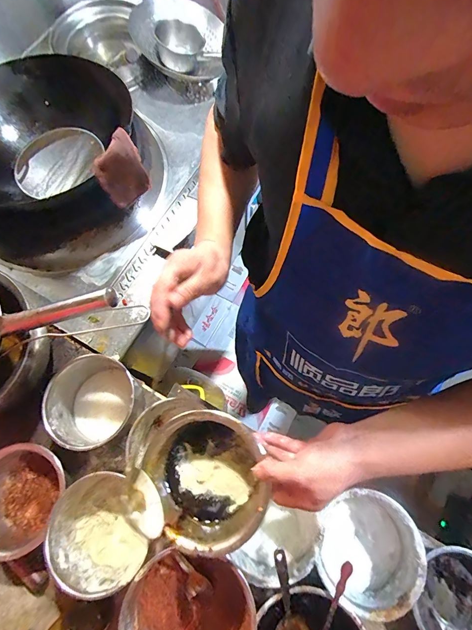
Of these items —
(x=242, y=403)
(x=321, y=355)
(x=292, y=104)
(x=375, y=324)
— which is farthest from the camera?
(x=242, y=403)

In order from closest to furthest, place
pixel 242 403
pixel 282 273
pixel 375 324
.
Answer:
pixel 375 324, pixel 282 273, pixel 242 403

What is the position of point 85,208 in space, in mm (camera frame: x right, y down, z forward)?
(-319, -226, 666)

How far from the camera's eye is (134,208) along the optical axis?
0.769 meters

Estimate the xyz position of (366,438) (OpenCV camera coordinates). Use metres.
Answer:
(0.141, 0.134, 0.346)

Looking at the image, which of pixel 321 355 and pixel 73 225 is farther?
pixel 73 225

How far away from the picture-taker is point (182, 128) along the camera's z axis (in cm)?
92.9

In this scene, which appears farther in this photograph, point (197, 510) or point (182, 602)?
point (182, 602)

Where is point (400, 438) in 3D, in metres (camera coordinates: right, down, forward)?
(0.174, 0.131, 0.336)

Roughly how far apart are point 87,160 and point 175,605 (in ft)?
5.447

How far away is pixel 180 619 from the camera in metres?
0.492

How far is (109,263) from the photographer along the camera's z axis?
771 millimetres

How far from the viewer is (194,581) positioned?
0.521 meters

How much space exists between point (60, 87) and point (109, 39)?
1.333 feet

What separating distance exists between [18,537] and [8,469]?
0.380 ft

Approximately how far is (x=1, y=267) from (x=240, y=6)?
2.548 feet

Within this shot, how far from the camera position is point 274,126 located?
0.283 metres

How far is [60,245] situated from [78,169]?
94.9cm

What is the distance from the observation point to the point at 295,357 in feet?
1.404

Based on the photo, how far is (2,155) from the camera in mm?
766

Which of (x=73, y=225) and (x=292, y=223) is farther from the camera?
(x=73, y=225)

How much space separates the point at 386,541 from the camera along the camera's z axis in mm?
537

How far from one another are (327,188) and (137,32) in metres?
1.012
